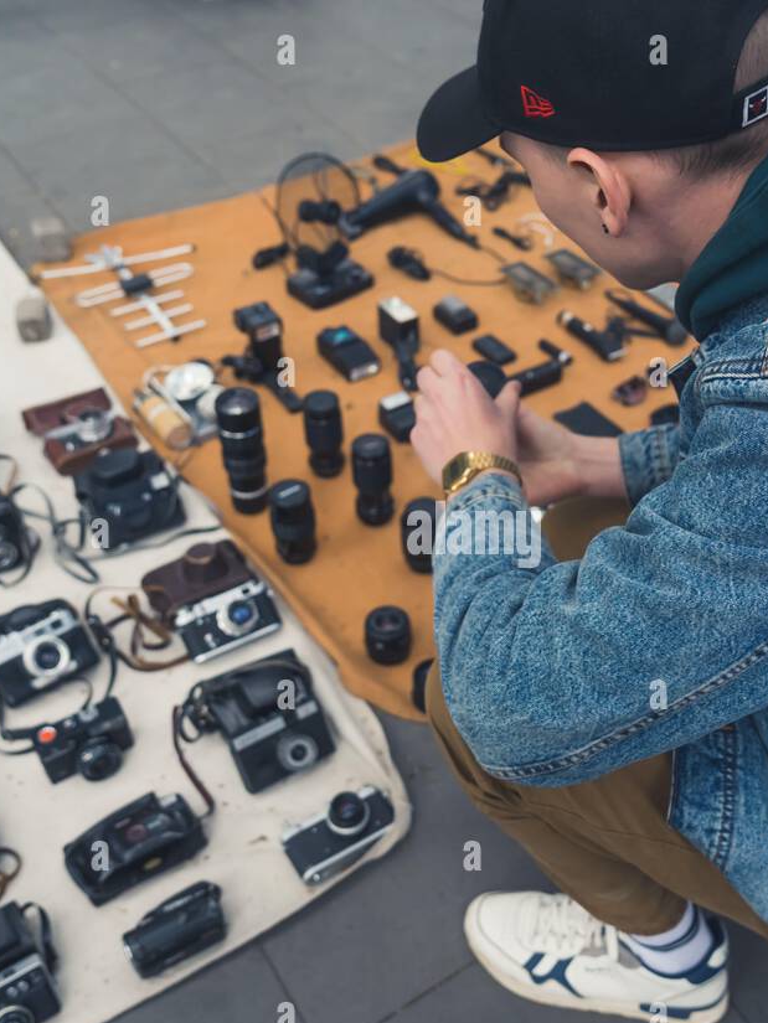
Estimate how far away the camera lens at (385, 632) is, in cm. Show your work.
Endpoints: (388, 605), (388, 666)
Actual size ≈ 14.4 cm
Size in pixels = 666 - 605 = 61 px
Focal length ≈ 1000 px
Distance from the camera = focal length · actual size / size in pixels = 1000 · 14.4 / 61 = 236.1 cm
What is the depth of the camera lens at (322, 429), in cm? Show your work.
Endpoints: (319, 389), (331, 478)
Actual size ≈ 23.9 cm
Size in pixels = √((331 - 319)² + (478 - 389)²) = 90 px
Distance from the camera = focal length · actual size / size in pixels = 1000 · 23.9 / 90 = 265.6 cm
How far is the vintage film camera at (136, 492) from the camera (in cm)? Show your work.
Endpoints: (82, 516), (179, 481)
Actual size ≈ 26.6 cm
Size in pixels = √((179 - 82)² + (516 - 481)²) = 103 px
Distance from the camera = focal length · actual size / size in pixels = 1000 · 26.6 / 103 = 258.3 cm
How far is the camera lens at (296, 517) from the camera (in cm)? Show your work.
Endpoints: (286, 479), (299, 565)
Actual size ≈ 21.8 cm
Size in pixels = √((299 - 286)² + (565 - 479)²) = 87 px
Distance from the camera = focal length · actual size / size in pixels = 1000 · 21.8 / 87 = 250.6 cm
